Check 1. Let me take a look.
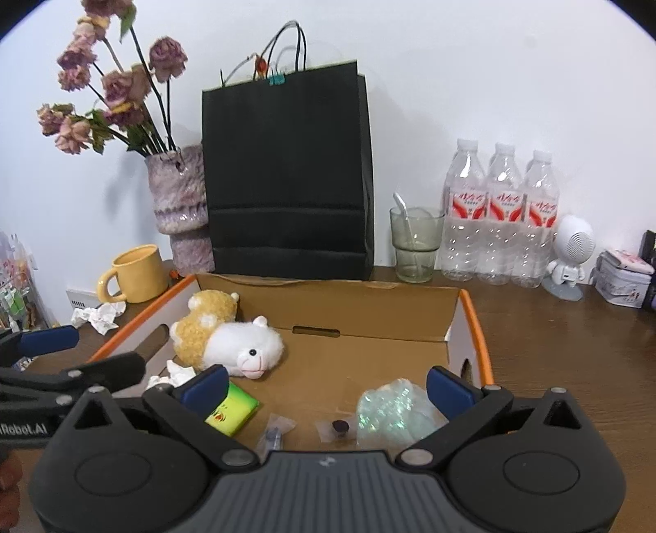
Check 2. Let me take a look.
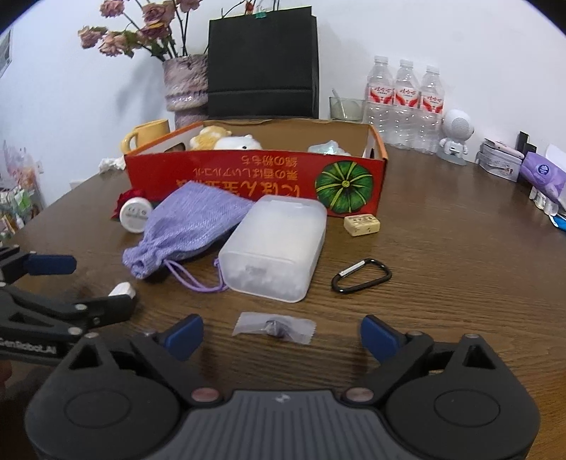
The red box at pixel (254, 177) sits 27.2 centimeters from the camera.
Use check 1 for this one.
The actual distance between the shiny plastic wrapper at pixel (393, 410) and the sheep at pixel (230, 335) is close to 17.6 centimeters.
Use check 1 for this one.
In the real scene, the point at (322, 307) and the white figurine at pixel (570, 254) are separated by 40.4 centimeters, point to point.
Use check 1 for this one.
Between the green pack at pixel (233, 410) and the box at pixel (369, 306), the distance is 17.9 centimeters.
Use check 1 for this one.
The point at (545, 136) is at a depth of 35.2 centimeters.
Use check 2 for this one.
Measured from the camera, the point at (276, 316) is 16.9 centimeters away.
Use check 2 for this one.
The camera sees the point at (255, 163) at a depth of 26.1 centimeters.
